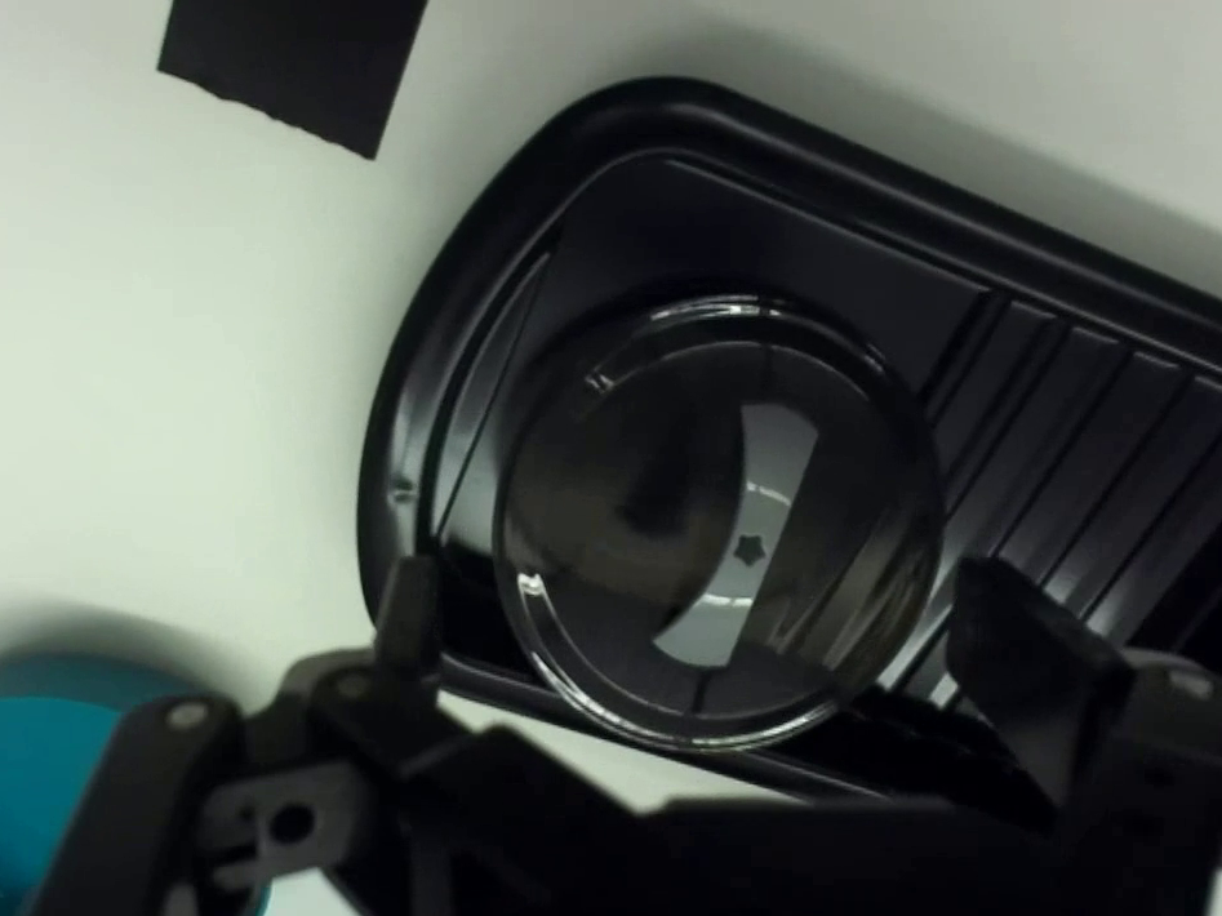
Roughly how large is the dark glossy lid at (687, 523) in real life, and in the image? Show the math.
Real size: about 10.7 cm
Opposite edges: (494, 523), (940, 523)
Apparent size = 940 - 494 = 446 px
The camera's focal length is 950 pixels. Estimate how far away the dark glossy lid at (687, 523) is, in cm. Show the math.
Distance from the camera = focal length * real size / apparent size = 950 * 10.7 / 446 = 22.8 cm
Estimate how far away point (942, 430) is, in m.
0.22
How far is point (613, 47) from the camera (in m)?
0.20
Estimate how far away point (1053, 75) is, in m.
0.20
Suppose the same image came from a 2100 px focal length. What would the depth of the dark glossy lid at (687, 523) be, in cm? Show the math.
Distance from the camera = focal length * real size / apparent size = 2100 * 10.7 / 446 = 50.4 cm
